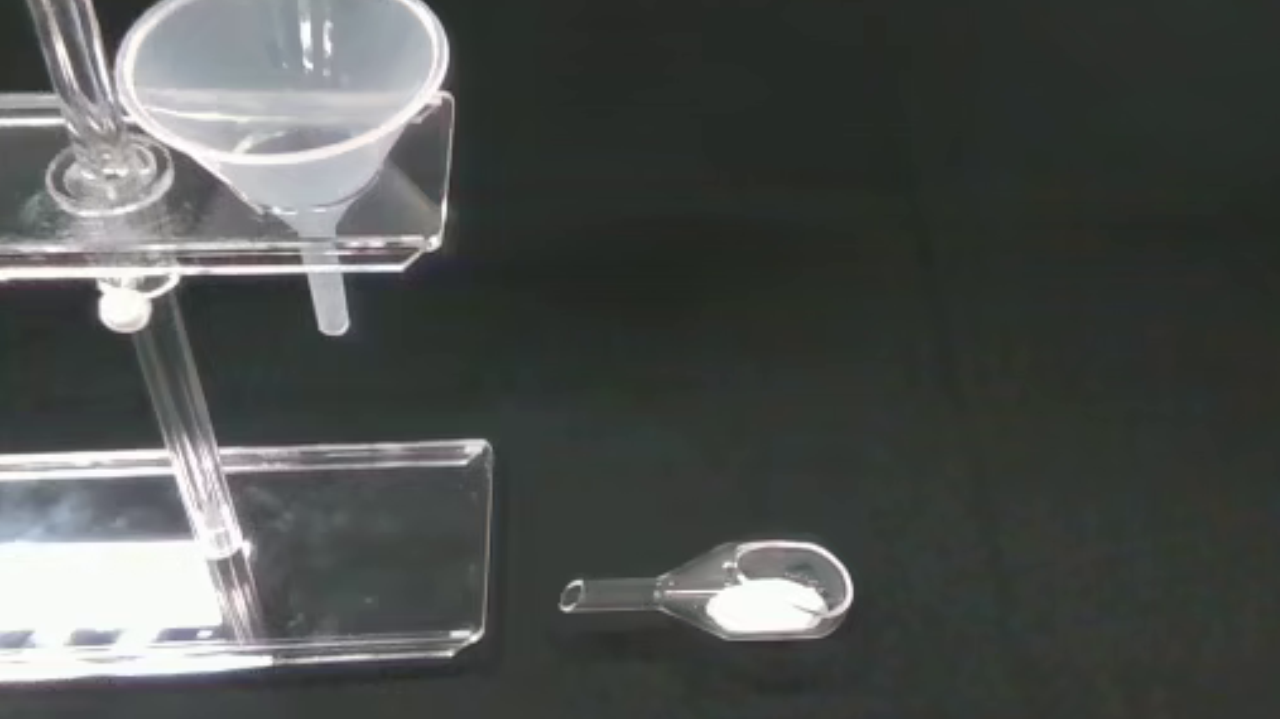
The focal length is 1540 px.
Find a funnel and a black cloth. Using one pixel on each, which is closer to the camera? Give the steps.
Funnel: pixel (284, 74), depth ≈ 47.2 cm
Black cloth: pixel (1018, 238), depth ≈ 73.3 cm
Depths: 47.2 < 73.3
Closer: funnel
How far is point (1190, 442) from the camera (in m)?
0.64
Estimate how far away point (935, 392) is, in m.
0.66
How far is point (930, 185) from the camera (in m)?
0.76
